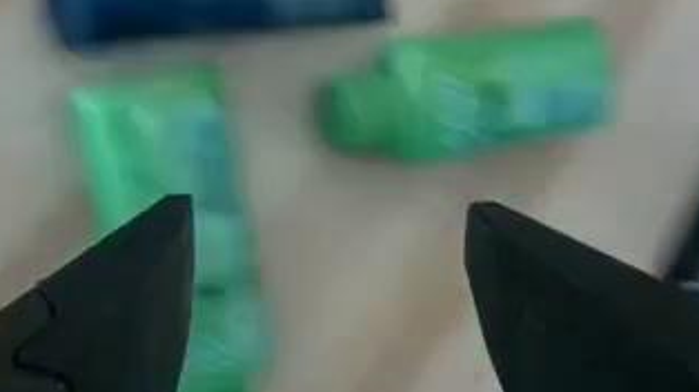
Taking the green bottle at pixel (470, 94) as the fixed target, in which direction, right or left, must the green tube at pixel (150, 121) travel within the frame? Right.
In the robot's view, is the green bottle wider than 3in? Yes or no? No.
